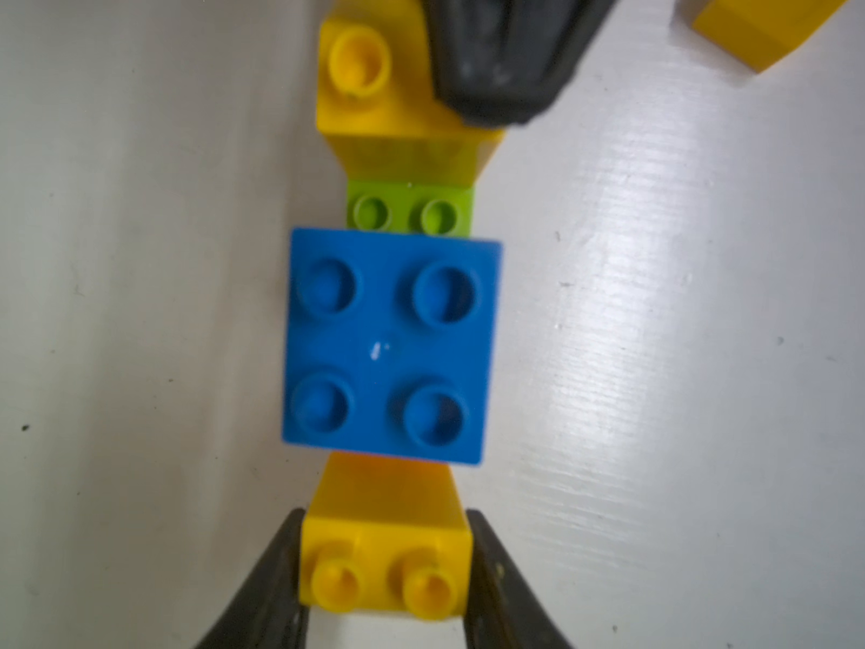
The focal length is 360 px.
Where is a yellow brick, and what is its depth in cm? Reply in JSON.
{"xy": [386, 532], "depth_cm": 7.1}
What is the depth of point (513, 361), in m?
0.147
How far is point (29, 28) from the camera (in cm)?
15.8
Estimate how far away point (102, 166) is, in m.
0.158
